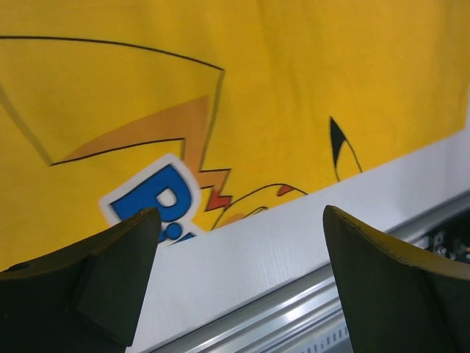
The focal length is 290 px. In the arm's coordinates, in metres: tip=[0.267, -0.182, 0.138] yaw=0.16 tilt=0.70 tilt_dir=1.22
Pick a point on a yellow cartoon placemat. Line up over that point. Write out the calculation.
Yellow cartoon placemat: at (213, 112)
Where the gripper would land: (190, 165)
Offset right in the image: about 0.022 m
Offset up in the image: about 0.046 m
Image right, in the arm's axes = (cos(yaw), sin(yaw)) = (cos(0.16), sin(0.16)) = (0.987, 0.159)
Image up, in the arm's axes = (-sin(yaw), cos(yaw)) = (-0.159, 0.987)
Move = offset right * image right + offset up * image up = 0.022 * (0.987, 0.159) + 0.046 * (-0.159, 0.987) = (0.014, 0.049) m
Target = tip + move = (0.267, -0.182) + (0.014, 0.049) = (0.281, -0.133) m
Length of the move = sqrt(0.014^2 + 0.049^2) = 0.051 m
Already lined up (within 0.02 m)? 0.051 >= 0.02, so no
